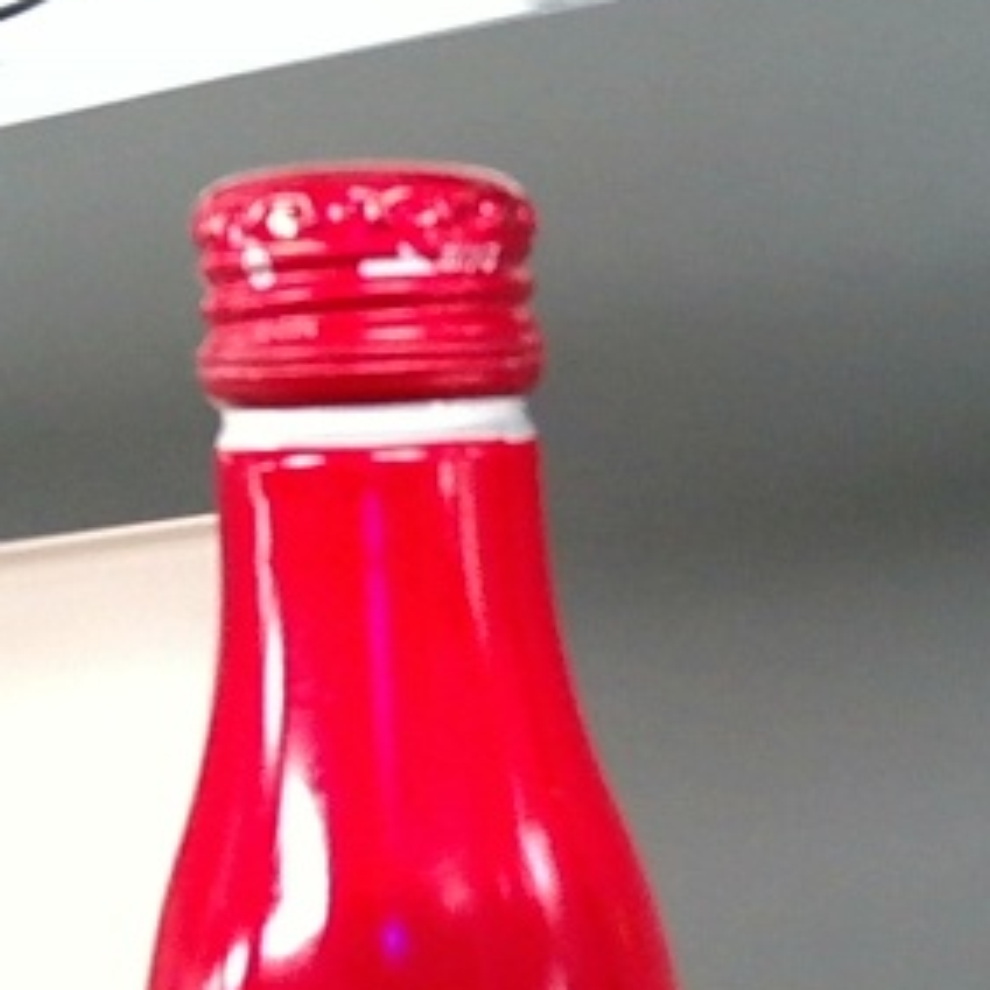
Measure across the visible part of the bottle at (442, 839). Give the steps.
Actual span ≈ 4.1 cm
Opposite edges: (183, 839), (627, 839)
Apparent span = 627 − 183 = 444 px
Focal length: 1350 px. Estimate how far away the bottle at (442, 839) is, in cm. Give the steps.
Depth = focal length × actual span ÷ apparent span = 1350 × 4.1 ÷ 444 = 12.5 cm
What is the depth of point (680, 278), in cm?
46.1
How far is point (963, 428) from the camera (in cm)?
44.5
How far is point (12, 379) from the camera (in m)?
0.494
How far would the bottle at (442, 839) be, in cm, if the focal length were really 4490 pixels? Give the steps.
Depth = focal length × actual span ÷ apparent span = 4490 × 4.1 ÷ 444 = 41.5 cm
